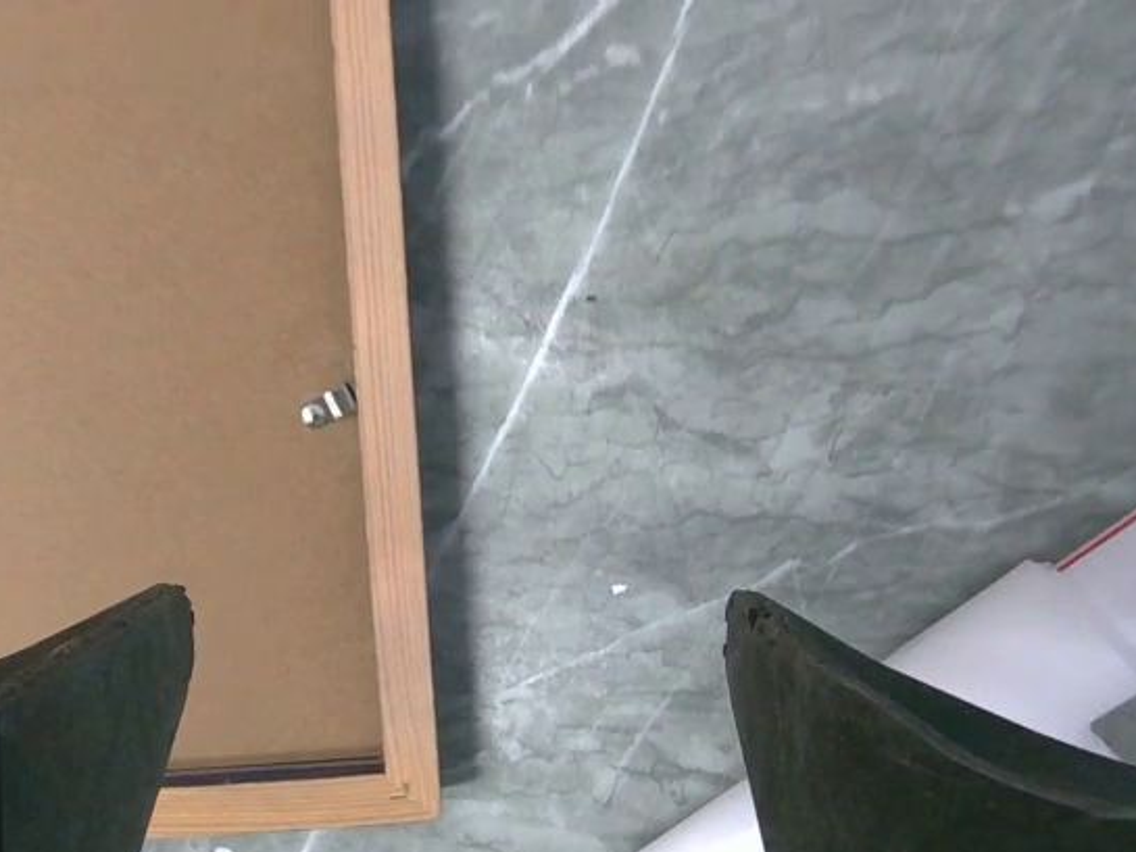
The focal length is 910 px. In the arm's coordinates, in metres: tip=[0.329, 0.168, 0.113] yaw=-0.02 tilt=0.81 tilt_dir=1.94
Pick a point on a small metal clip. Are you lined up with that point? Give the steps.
Small metal clip: at (328, 407)
Where the gripper would land if lowered straight down: (611, 519)
Gap right in the image ≈ -0.080 m
Gap up in the image ≈ 0.029 m
Image right, in the arm's axes = (cos(yaw), sin(yaw)) = (cos(-0.02), sin(-0.02)) = (1.000, -0.020)
Image up, in the arm's axes = (-sin(yaw), cos(yaw)) = (0.020, 1.000)
Move = gap right × image right + gap up × image up = -0.080 × (1.000, -0.020) + 0.029 × (0.020, 1.000) = (-0.079, 0.031) m
Target = tip + move = (0.329, 0.168) + (-0.079, 0.031) = (0.250, 0.199) m
Distance to move = √((-0.079)² + 0.031²) = 0.085 m
Lined up (within 0.02 m)? 0.085 ≥ 0.02, so no
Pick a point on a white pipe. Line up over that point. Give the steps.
White pipe: at (1047, 646)
Where the gripper would land if lowered straight down: (611, 519)
Gap right in the image ≈ 0.098 m
Gap up in the image ≈ -0.017 m
Image right, in the arm's axes = (cos(yaw), sin(yaw)) = (cos(-0.02), sin(-0.02)) = (1.000, -0.020)
Image up, in the arm's axes = (-sin(yaw), cos(yaw)) = (0.020, 1.000)
Move = gap right × image right + gap up × image up = 0.098 × (1.000, -0.020) + (-0.017) × (0.020, 1.000) = (0.098, -0.019) m
Target = tip + move = (0.329, 0.168) + (0.098, -0.019) = (0.427, 0.149) m
Distance to move = √(0.098² + (-0.019)²) = 0.100 m
Already lined up (within 0.02 m)? 0.100 ≥ 0.02, so no
